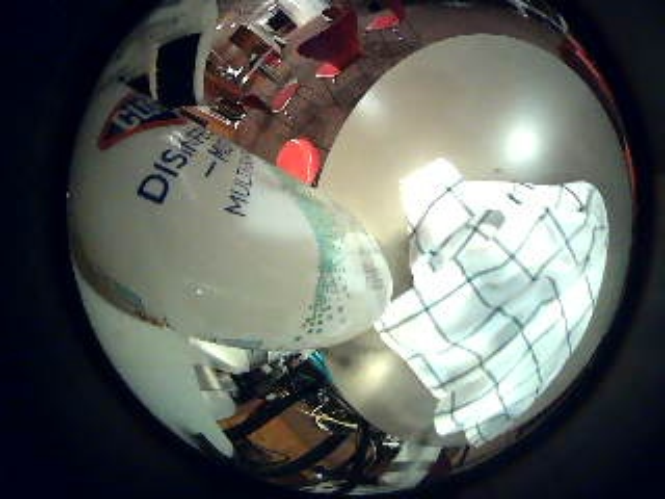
Operator: Give me the depth of pixel 352,134.
Robot: 274 millimeters or so.
Operator: Hey, which is nearer the camera, pixel 441,308 or pixel 258,132?
Robot: Pixel 441,308, I think.
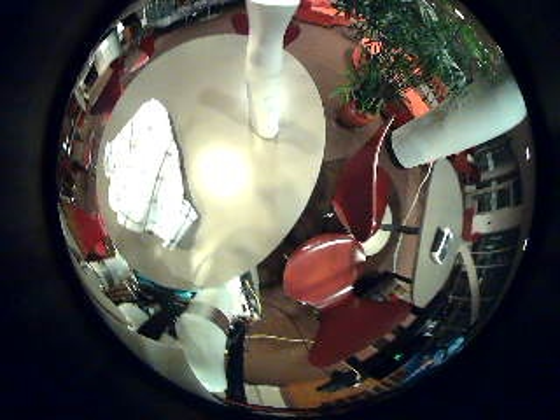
Operator: Give me the depth of pixel 352,196.
Robot: 451 millimeters or so.
Operator: Hey, which is nearer the camera, pixel 401,266 or pixel 363,261?
Robot: Pixel 363,261, I think.
